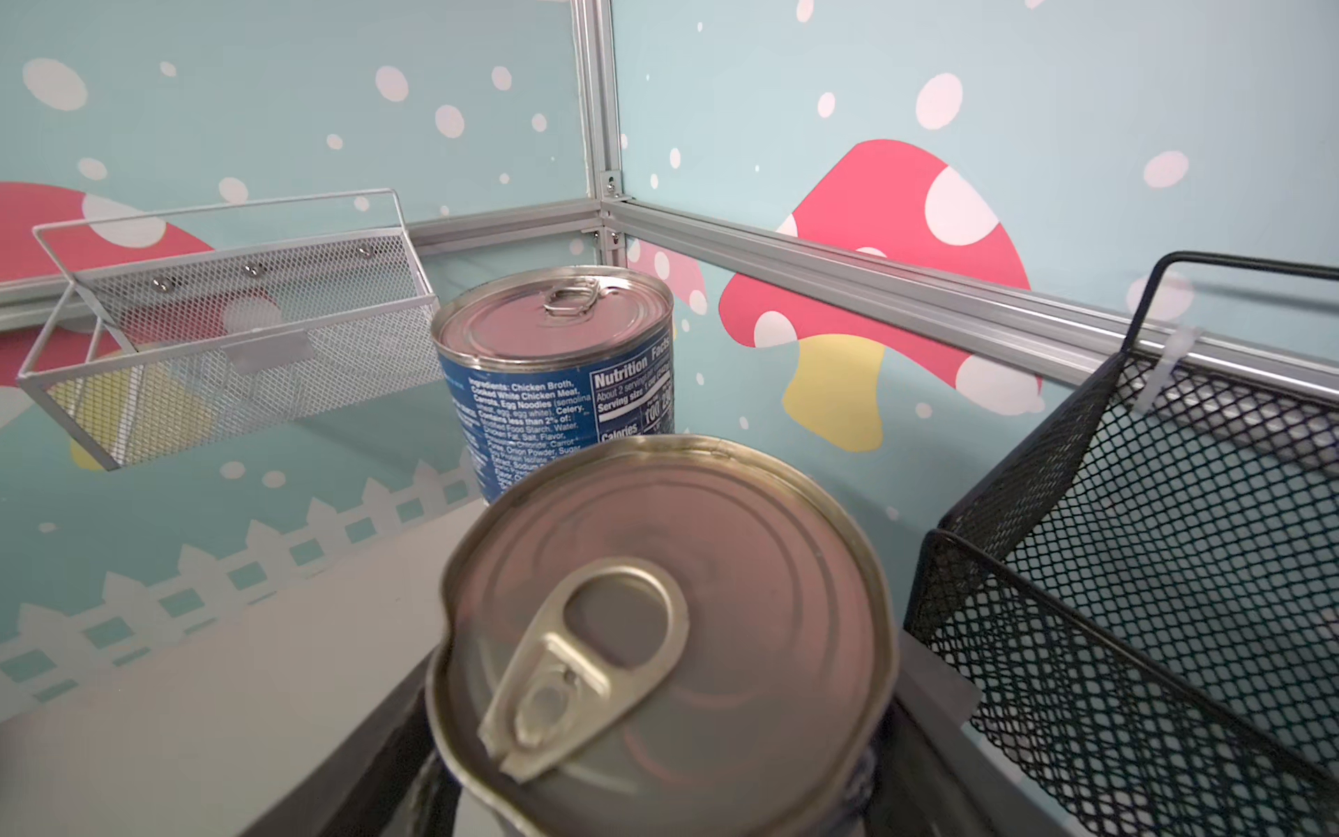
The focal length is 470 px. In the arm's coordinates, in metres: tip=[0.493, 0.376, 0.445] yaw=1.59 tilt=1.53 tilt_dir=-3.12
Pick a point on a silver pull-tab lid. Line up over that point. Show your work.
Silver pull-tab lid: at (565, 692)
Going straight down, the gripper lands at: (653, 668)
Offset right in the picture ≈ -0.011 m
Offset up in the picture ≈ -0.022 m
Picture right, in the arm's axes = (cos(yaw), sin(yaw)) = (cos(1.59), sin(1.59)) = (-0.019, 1.000)
Picture up, in the arm's axes = (-sin(yaw), cos(yaw)) = (-1.000, -0.019)
Move = offset right × picture right + offset up × picture up = -0.011 × (-0.019, 1.000) + (-0.022) × (-1.000, -0.019) = (0.022, -0.011) m
Goal = tip + move = (0.493, 0.376) + (0.022, -0.011) = (0.515, 0.365) m
Length of the move = √(0.022² + (-0.011)²) = 0.025 m
Lined up already (within 0.02 m)? 0.025 ≥ 0.02, so no
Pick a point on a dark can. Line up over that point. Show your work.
Dark can: at (662, 672)
Going straight down, the gripper lands at: (653, 668)
Offset right in the picture ≈ 0.002 m
Offset up in the picture ≈ -0.019 m
Picture right, in the arm's axes = (cos(yaw), sin(yaw)) = (cos(1.59), sin(1.59)) = (-0.019, 1.000)
Picture up, in the arm's axes = (-sin(yaw), cos(yaw)) = (-1.000, -0.019)
Move = offset right × picture right + offset up × picture up = 0.002 × (-0.019, 1.000) + (-0.019) × (-1.000, -0.019) = (0.019, 0.002) m
Goal = tip + move = (0.493, 0.376) + (0.019, 0.002) = (0.512, 0.378) m
Length of the move = √(0.019² + 0.002²) = 0.019 m
Lined up already (within 0.02 m)? 0.019 < 0.02, so yes
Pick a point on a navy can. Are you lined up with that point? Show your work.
Navy can: at (555, 344)
Going straight down, the gripper lands at: (653, 668)
Offset right in the picture ≈ -0.030 m
Offset up in the picture ≈ 0.077 m
Picture right, in the arm's axes = (cos(yaw), sin(yaw)) = (cos(1.59), sin(1.59)) = (-0.019, 1.000)
Picture up, in the arm's axes = (-sin(yaw), cos(yaw)) = (-1.000, -0.019)
Move = offset right × picture right + offset up × picture up = -0.030 × (-0.019, 1.000) + 0.077 × (-1.000, -0.019) = (-0.076, -0.031) m
Goal = tip + move = (0.493, 0.376) + (-0.076, -0.031) = (0.417, 0.345) m
Length of the move = √((-0.076)² + (-0.031)²) = 0.082 m
Lined up (within 0.02 m)? 0.082 ≥ 0.02, so no
